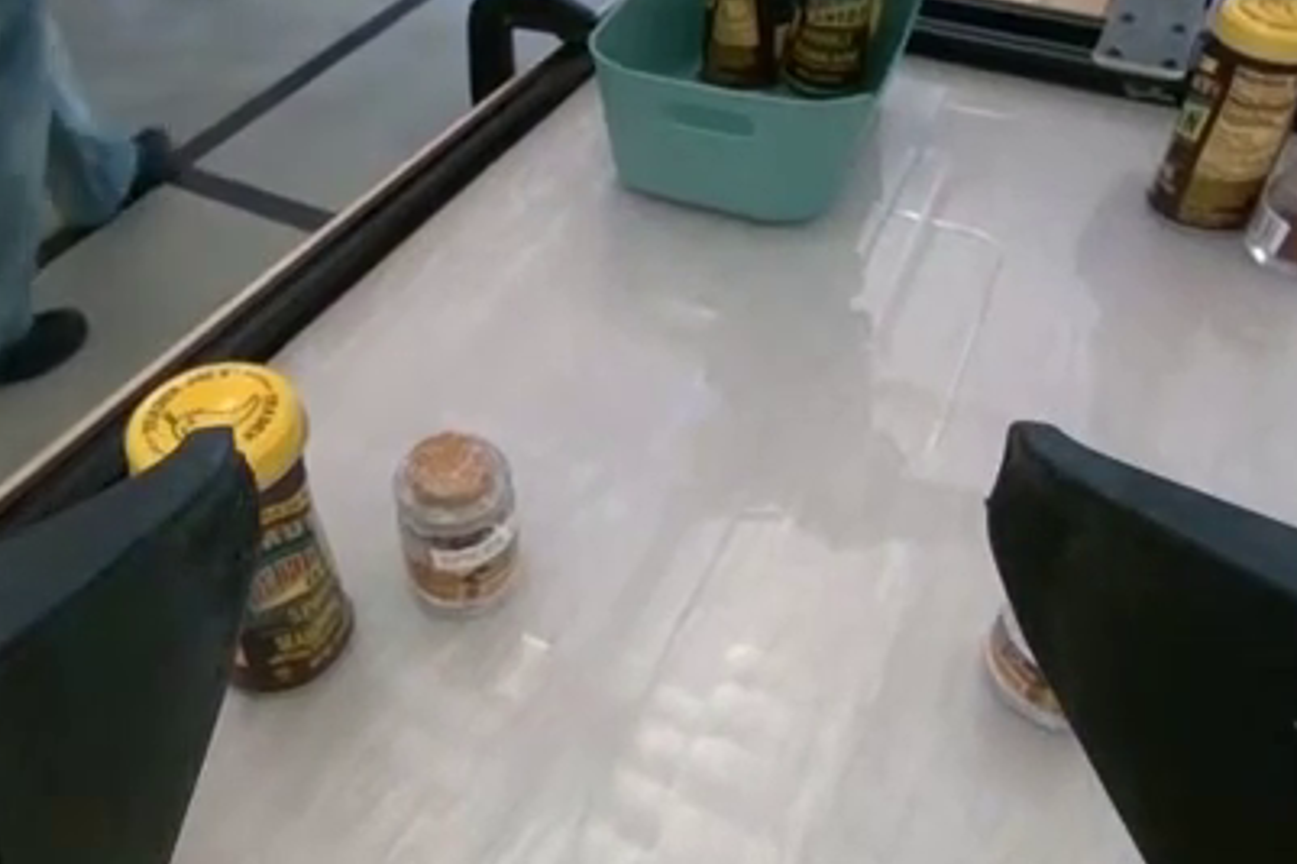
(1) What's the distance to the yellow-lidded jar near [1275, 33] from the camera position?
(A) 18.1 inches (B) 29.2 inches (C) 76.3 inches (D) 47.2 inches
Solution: (A) 18.1 inches
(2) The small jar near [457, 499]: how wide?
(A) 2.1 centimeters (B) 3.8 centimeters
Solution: (B) 3.8 centimeters
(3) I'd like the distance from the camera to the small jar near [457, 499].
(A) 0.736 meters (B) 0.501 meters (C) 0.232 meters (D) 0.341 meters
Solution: (D) 0.341 meters
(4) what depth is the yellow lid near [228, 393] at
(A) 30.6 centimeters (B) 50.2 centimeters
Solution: (A) 30.6 centimeters
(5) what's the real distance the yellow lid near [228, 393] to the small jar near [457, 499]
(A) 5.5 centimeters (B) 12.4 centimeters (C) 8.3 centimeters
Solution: (C) 8.3 centimeters
